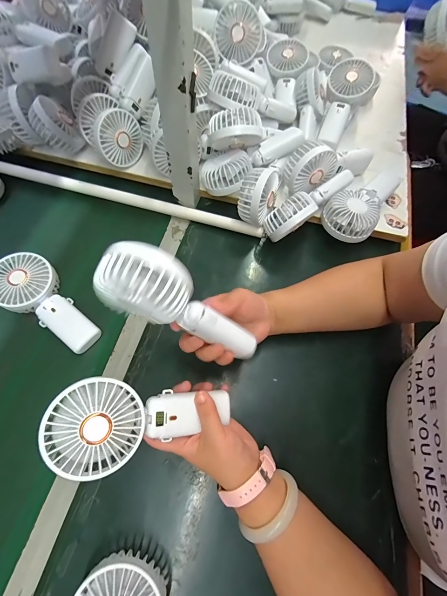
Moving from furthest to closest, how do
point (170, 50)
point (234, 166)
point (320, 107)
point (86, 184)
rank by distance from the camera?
point (320, 107)
point (86, 184)
point (234, 166)
point (170, 50)

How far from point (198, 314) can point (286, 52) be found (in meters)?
0.617

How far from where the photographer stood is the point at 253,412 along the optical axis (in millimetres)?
379

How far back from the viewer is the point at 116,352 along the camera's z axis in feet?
1.325

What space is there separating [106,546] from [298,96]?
2.566 ft

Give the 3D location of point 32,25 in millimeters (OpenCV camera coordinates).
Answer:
(-347, -495, 508)

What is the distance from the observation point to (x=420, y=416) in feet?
0.851

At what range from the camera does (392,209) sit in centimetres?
50.5

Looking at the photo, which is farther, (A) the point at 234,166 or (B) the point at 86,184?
(B) the point at 86,184

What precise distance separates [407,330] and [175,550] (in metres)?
0.436

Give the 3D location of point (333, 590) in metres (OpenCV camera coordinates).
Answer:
(0.101, 0.269, 0.251)

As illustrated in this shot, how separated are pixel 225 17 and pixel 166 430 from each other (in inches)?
26.79

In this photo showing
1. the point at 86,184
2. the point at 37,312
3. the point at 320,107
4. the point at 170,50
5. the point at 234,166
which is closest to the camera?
the point at 170,50

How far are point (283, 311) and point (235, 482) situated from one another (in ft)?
0.667

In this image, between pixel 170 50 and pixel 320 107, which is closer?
pixel 170 50

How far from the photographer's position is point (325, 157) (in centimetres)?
44.3

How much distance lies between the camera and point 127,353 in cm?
40.3

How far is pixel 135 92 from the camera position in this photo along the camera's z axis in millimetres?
468

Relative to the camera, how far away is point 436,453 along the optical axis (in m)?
0.233

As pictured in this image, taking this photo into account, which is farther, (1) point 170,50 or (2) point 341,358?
(2) point 341,358

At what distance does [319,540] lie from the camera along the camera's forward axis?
10.89 inches

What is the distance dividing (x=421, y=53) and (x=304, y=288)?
2.074 feet

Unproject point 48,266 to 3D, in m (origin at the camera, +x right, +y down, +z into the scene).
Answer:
(-0.264, -0.047, 0.419)
